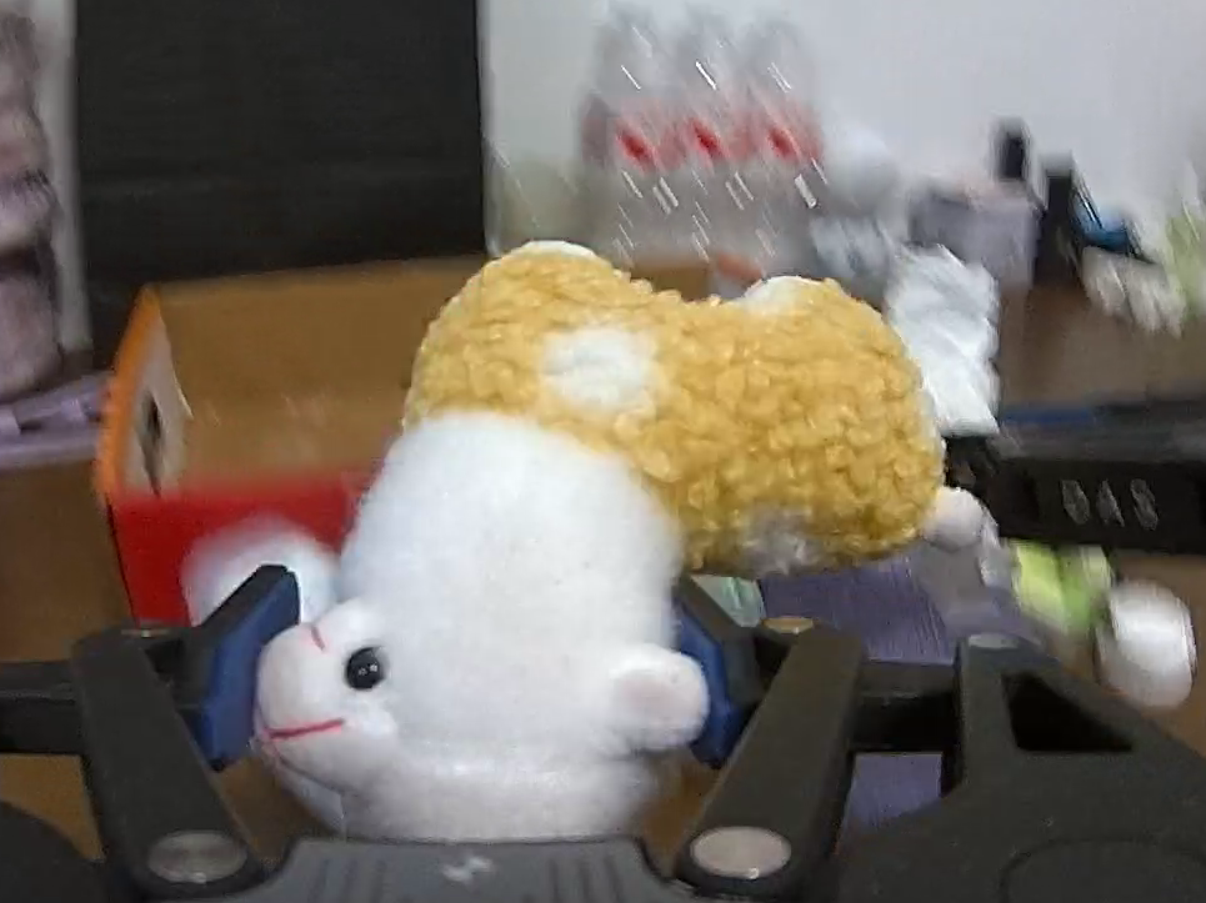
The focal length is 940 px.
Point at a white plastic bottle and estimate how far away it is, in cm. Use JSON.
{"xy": [622, 124], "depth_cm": 65.8}
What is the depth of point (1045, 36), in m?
0.794
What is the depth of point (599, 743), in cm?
10.4
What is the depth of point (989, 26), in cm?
77.3
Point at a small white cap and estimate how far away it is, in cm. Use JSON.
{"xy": [1144, 642], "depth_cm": 25.7}
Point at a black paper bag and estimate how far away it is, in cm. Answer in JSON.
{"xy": [276, 21], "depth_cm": 52.5}
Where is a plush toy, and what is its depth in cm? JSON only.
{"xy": [603, 434], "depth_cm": 13.3}
